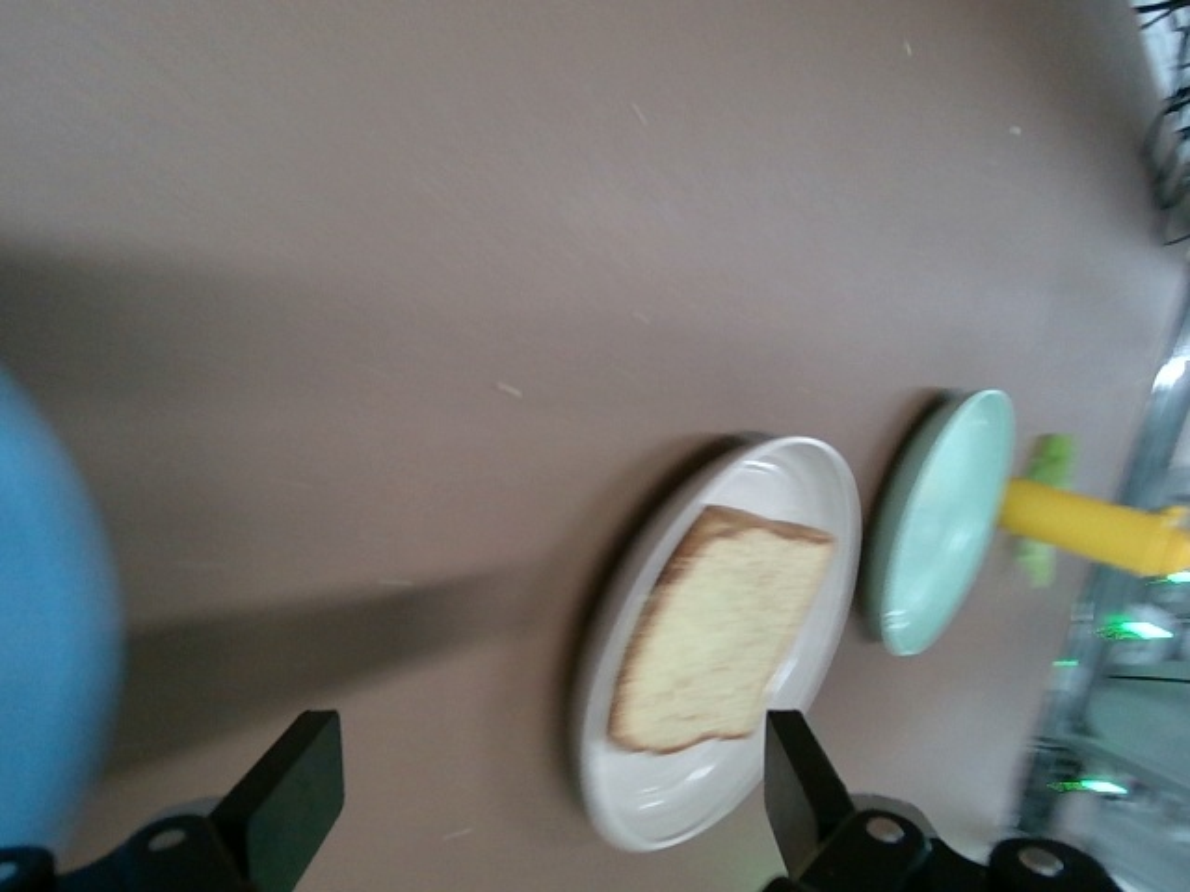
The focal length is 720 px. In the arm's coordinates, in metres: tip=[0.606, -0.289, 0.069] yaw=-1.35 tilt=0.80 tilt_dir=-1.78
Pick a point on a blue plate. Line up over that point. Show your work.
Blue plate: at (60, 617)
Where the gripper would land: (393, 596)
Gap right in the image ~ -0.076 m
Gap up in the image ~ 0.043 m (as if seen from straight overhead; perspective puts the point's pixel below the landing spot)
Image right, in the arm's axes = (cos(yaw), sin(yaw)) = (cos(-1.35), sin(-1.35)) = (0.219, -0.976)
Image up, in the arm's axes = (-sin(yaw), cos(yaw)) = (0.976, 0.219)
Move = gap right * image right + gap up * image up = -0.076 * (0.219, -0.976) + 0.043 * (0.976, 0.219) = (0.025, 0.084) m
New position = tip + move = (0.606, -0.289) + (0.025, 0.084) = (0.631, -0.205) m
Distance to move = sqrt(0.025**2 + 0.084**2) = 0.088 m
Lined up to begin with (within 0.02 m)? 0.088 >= 0.02, so no
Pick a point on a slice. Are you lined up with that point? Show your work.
Slice: at (720, 621)
Where the gripper would land: (393, 596)
Gap right in the image ~ 0.136 m
Gap up in the image ~ -0.069 m
Image right, in the arm's axes = (cos(yaw), sin(yaw)) = (cos(-1.35), sin(-1.35)) = (0.219, -0.976)
Image up, in the arm's axes = (-sin(yaw), cos(yaw)) = (0.976, 0.219)
Move = gap right * image right + gap up * image up = 0.136 * (0.219, -0.976) + (-0.069) * (0.976, 0.219) = (-0.038, -0.148) m
New position = tip + move = (0.606, -0.289) + (-0.038, -0.148) = (0.568, -0.437) m
Distance to move = sqrt((-0.038)**2 + (-0.148)**2) = 0.153 m
Lined up (within 0.02 m)? 0.153 >= 0.02, so no
